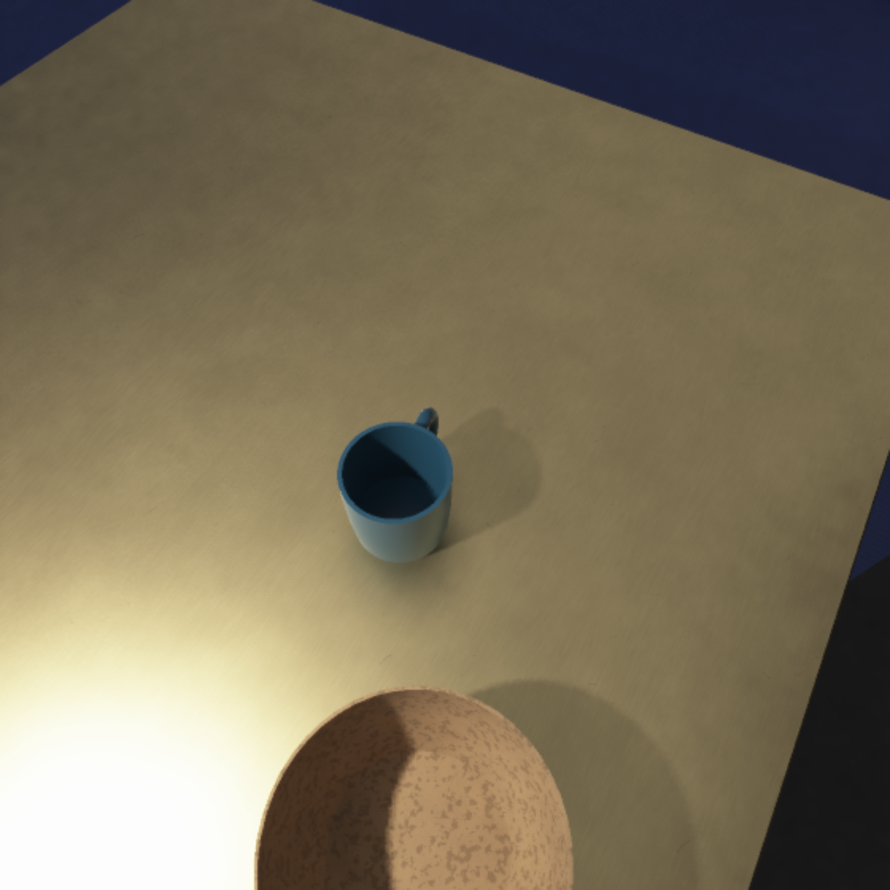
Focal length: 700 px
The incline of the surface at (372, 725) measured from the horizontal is 74°.
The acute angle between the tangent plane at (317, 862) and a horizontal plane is 62°.
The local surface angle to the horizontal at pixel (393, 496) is 0°.
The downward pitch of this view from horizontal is 60°.
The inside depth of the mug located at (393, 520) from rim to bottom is 2.6 inches.
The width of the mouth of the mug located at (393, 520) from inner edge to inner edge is 2.6 inches.
